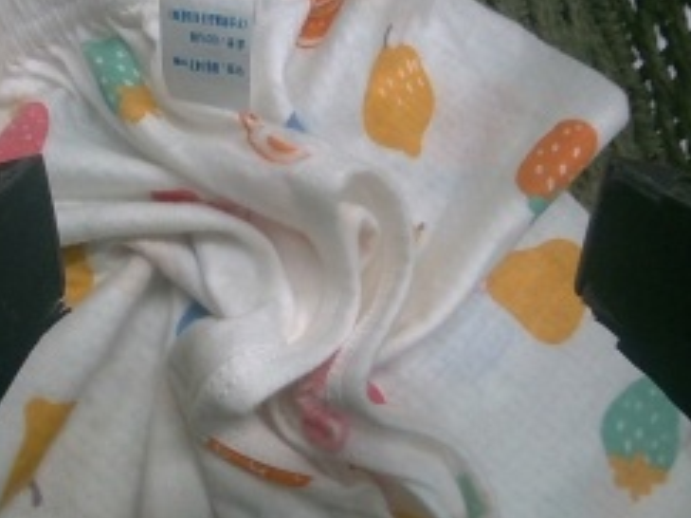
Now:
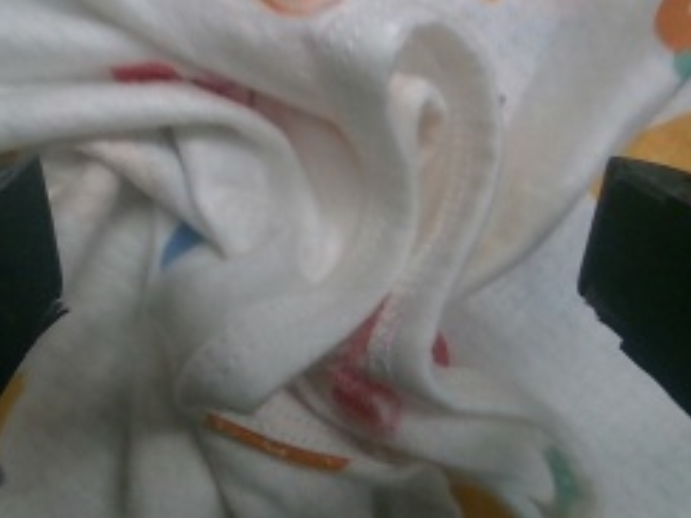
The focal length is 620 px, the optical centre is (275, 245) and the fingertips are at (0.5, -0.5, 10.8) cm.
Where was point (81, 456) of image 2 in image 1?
[104, 483]
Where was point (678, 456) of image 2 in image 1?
[564, 496]
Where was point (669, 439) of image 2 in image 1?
[557, 481]
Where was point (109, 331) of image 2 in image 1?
[132, 385]
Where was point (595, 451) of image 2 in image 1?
[500, 488]
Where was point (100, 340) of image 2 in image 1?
[126, 391]
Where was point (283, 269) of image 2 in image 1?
[268, 327]
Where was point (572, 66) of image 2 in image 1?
[467, 203]
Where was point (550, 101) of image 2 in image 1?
[453, 226]
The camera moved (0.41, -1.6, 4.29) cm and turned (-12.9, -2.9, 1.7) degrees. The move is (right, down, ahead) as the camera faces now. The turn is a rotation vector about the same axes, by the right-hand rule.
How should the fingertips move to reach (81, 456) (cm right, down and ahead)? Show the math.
Match in image 1: (104, 483)
Lens distortion: small
With the camera's turn undone = (104, 483) rotated by (12.9, 2.9, -1.7) degrees = (151, 335)
Shift in y = 335 - 456 = -121 px
Pixels from centre = 335 - 245 = 90 px
Depth = (focal length * move down - pixels from centre * move ahead) / shift = (620 * (-1.6) - 90 * 4.29) / (-121) = (-992 - 386.1) / (-121) = -1378.1 / (-121) = 11.4 cm
Right of the camera = (x - centre x) * depth / focal length = (81 - 275) * 11.4 / 620 = -3.6 cm
Down from the camera = (y - centre y) * depth / focal length = (456 - 245) * 11.4 / 620 = 3.9 cm
Offset = (right, down, depth) - fingertips = (-3.6, 3.9, 11.4) - (0.5, -0.5, 10.8) = (-4.1, 4.4, 0.6) cm
Between the fingers? no
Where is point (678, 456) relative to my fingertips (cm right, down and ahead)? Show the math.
Match in image 1: (564, 496)
Lens distortion: small
With the camera's turn undone = (564, 496) rotated by (12.9, 2.9, -1.7) degrees = (589, 340)
Shift in y = 340 - 456 = -116 px
Pixels from centre = 340 - 245 = 95 px
Depth = (focal length * move down - pixels from centre * move ahead) / shift = (620 * (-1.6) - 95 * 4.29) / (-116) = (-992 - 407.55) / (-116) = -1399.55 / (-116) = 12.1 cm
Right of the camera ≈ 8.0 cm
Down from the camera ≈ 4.2 cm
Offset = (right, down, depth) - fingertips = (8.0, 4.2, 12.1) - (0.5, -0.5, 10.8) = (7.5, 4.7, 1.3) cm
Between the fingers? no
